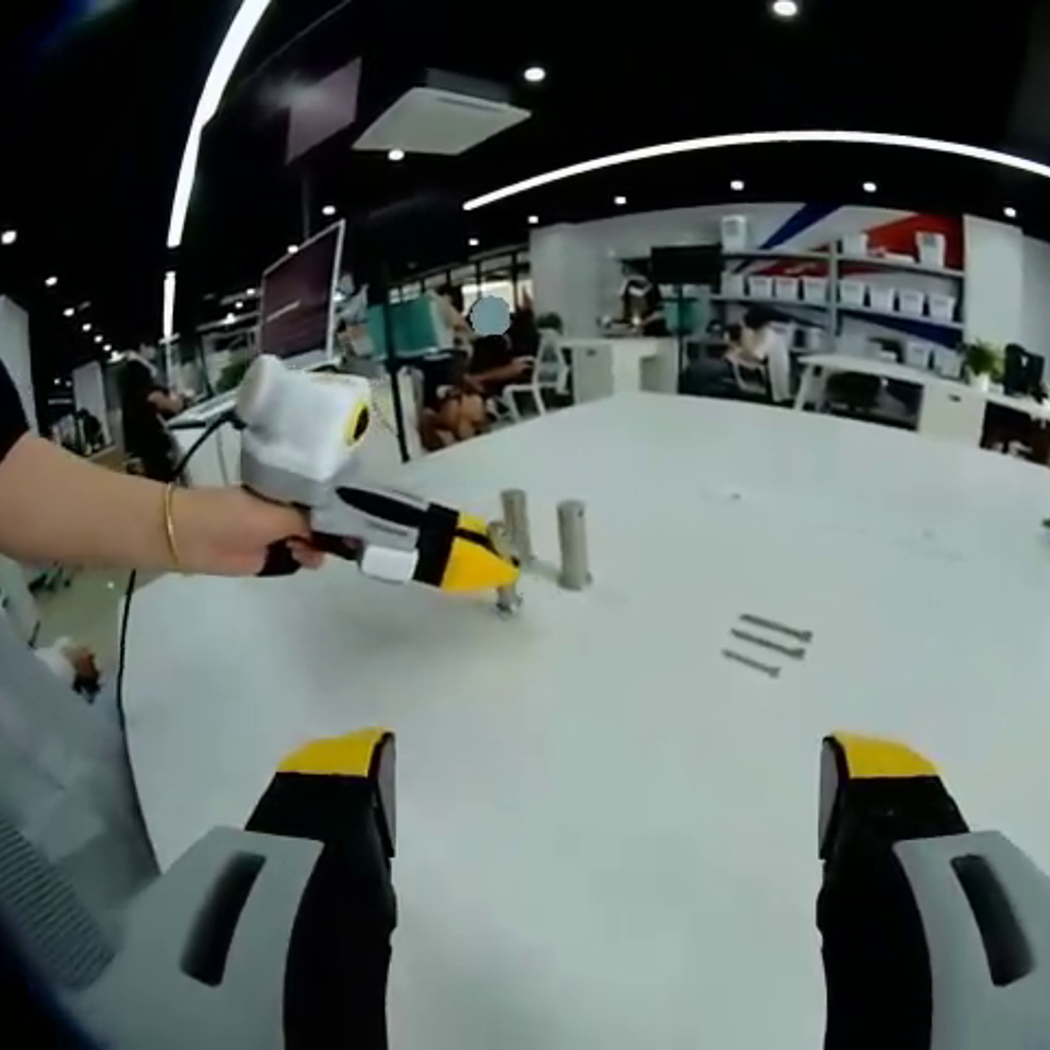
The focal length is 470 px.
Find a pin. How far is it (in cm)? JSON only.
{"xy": [572, 543], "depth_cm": 33.5}
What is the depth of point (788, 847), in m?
0.15
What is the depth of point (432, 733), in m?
0.22
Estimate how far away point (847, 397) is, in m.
3.55
